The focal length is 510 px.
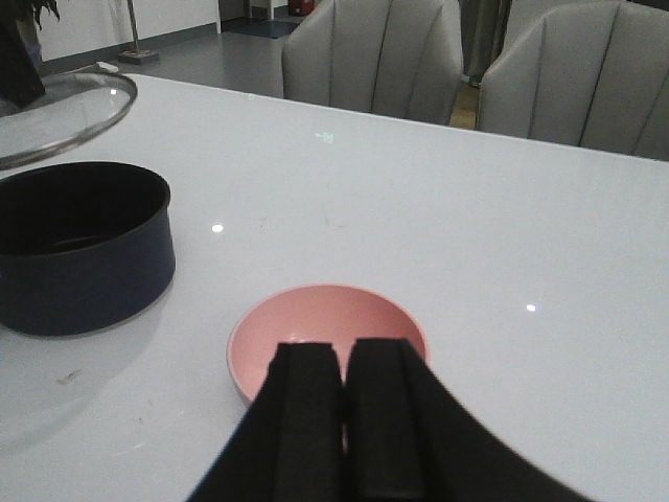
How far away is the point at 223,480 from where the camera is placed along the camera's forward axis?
6.9 cm

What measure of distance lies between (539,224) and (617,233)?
0.084 meters

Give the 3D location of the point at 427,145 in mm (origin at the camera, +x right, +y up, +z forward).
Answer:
(150, 146, 809)

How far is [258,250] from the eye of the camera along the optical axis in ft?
1.781

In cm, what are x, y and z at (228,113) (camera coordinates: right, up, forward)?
(-18.2, 22.3, 91.6)

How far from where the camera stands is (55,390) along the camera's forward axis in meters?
0.380

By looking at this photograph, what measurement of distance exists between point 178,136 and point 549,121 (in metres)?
0.847

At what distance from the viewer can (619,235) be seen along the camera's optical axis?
58.9cm

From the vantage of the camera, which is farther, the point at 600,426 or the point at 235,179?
the point at 235,179

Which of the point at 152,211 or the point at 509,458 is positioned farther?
the point at 152,211

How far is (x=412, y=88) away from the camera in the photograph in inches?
52.05

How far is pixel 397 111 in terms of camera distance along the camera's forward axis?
1.368 meters

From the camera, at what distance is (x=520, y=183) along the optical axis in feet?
2.302

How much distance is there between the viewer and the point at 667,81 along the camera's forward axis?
1067 millimetres

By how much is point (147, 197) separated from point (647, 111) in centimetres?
106.4

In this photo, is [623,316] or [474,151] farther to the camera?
[474,151]

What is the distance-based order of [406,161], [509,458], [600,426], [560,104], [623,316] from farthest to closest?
[560,104] > [406,161] > [623,316] > [600,426] > [509,458]

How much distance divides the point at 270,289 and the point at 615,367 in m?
0.299

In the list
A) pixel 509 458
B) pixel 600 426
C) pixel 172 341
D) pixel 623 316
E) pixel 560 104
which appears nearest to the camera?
pixel 509 458

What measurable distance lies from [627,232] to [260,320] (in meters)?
0.454

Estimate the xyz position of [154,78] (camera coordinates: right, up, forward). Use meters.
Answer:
(-0.369, 0.333, 1.080)

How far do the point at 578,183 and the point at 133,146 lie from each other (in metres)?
0.640

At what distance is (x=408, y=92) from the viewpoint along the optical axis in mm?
1333
